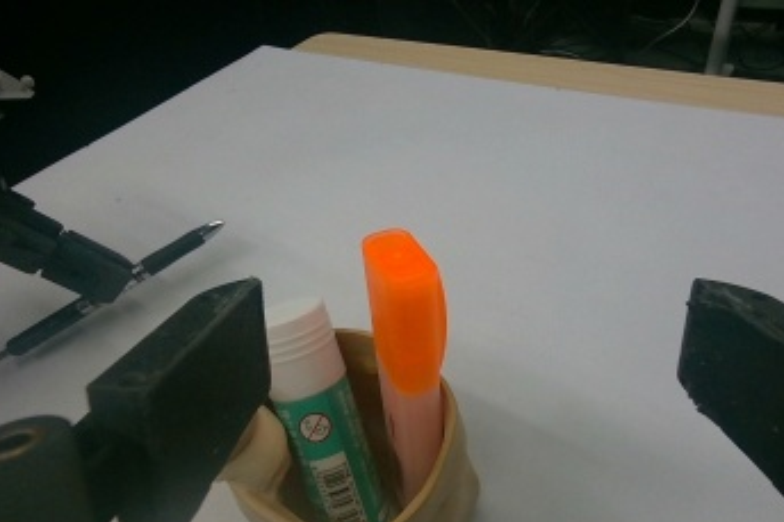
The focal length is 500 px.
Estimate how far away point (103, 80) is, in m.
1.06
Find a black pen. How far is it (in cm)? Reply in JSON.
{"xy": [67, 315], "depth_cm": 29.0}
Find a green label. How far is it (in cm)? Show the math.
Pixel: (320, 418)
Opposite edges: (304, 475), (368, 451)
Apparent size = √((368 − 304)² + (475 − 451)²) = 68 px
Physical size ≈ 2.1 cm
Depth = focal length × physical size ÷ apparent size = 500 × 2.1 ÷ 68 = 15.4 cm
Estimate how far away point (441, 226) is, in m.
0.32
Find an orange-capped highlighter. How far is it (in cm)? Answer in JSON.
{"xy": [406, 295], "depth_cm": 11.8}
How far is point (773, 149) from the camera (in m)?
0.32
